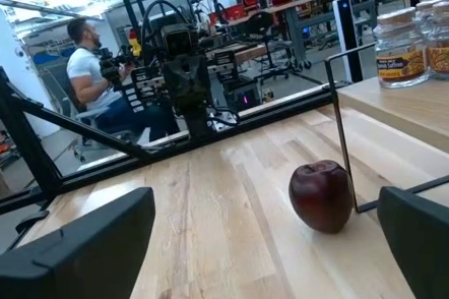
**What's the distance from my viewpoint to the dark red apple?**
32.9 cm

**Looking at the picture, what's the actual width of the dark red apple?**
6.3 cm

